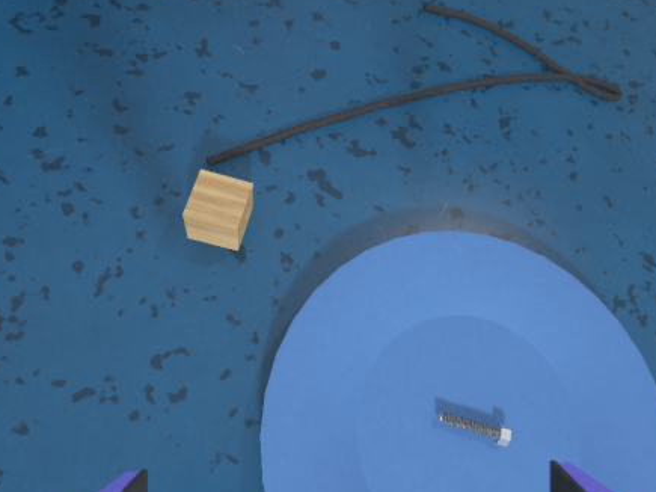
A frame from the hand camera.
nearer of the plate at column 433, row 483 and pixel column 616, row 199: the plate at column 433, row 483
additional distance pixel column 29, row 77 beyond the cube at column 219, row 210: 1.7 inches
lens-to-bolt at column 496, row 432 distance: 8.8 inches
